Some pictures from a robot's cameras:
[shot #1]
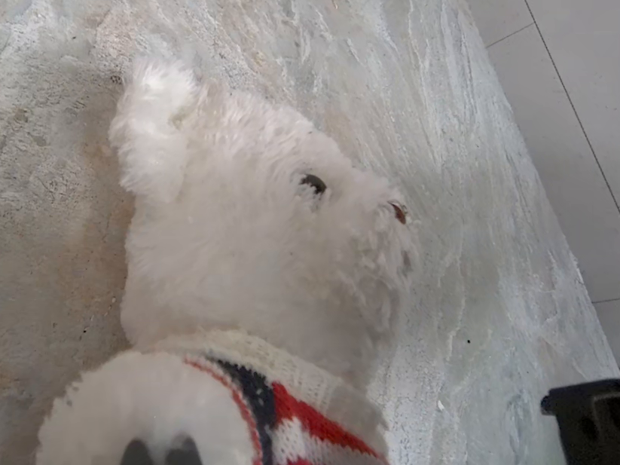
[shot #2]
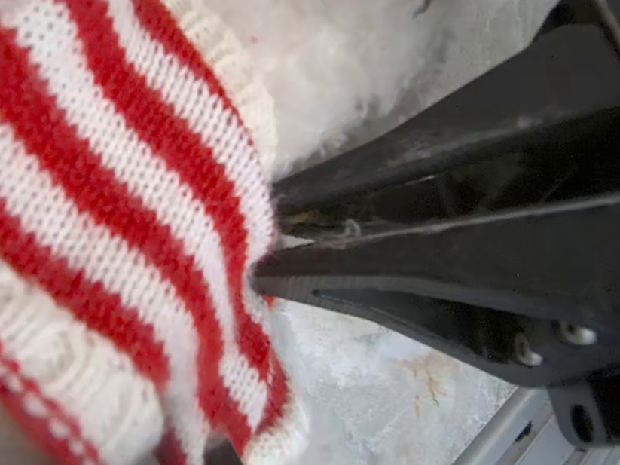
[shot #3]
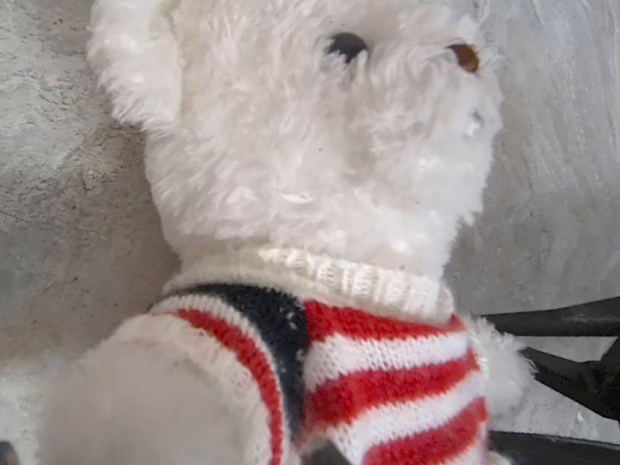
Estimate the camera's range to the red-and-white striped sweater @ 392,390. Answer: ~5.9 inches
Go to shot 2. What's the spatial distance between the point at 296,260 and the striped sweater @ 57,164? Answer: ~2.4 inches
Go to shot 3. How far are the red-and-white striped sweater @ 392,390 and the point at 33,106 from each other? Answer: ~5.7 inches
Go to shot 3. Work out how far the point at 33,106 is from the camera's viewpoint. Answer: ~6.4 inches
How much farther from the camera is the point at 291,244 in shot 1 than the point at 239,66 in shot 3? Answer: 1.2 inches
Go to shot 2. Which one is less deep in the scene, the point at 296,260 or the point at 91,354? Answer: The point at 91,354
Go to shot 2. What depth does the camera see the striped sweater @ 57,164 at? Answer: ~2.9 inches
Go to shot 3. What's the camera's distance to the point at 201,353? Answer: ~4.4 inches
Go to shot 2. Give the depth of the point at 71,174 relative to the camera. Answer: ~2.9 inches
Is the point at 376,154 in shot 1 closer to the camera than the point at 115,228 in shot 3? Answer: No
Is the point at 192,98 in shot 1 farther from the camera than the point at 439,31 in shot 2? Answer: Yes
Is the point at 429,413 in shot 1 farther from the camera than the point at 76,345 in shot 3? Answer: Yes
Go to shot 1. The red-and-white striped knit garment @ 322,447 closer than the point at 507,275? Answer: Yes
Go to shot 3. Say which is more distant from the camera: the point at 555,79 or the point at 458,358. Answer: The point at 555,79
